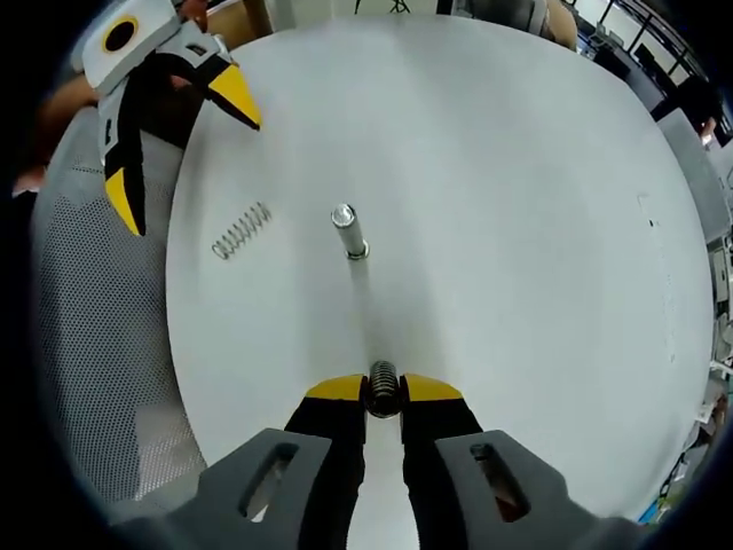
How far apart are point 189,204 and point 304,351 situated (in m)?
0.178

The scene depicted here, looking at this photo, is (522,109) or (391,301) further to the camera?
(522,109)

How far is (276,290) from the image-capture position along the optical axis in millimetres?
156

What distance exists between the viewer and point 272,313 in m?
0.153

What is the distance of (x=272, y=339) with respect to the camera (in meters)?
0.149

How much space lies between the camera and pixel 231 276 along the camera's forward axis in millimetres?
159

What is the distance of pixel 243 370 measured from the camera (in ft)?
0.475

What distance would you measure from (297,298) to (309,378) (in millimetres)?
54

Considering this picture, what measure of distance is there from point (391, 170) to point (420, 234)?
0.056m

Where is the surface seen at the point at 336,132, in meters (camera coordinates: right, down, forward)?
(-0.034, -0.119, 0.184)

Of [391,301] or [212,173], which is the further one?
[212,173]

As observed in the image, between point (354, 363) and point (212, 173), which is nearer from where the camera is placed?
point (354, 363)

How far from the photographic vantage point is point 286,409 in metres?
0.139

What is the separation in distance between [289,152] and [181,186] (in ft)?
0.428

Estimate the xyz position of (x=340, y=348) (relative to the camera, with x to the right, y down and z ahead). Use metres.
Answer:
(-0.022, 0.050, 0.147)

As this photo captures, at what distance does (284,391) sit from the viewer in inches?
5.58

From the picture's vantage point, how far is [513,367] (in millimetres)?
141

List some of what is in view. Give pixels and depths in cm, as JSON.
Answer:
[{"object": "gripped spring", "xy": [381, 389], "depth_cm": 10.6}]
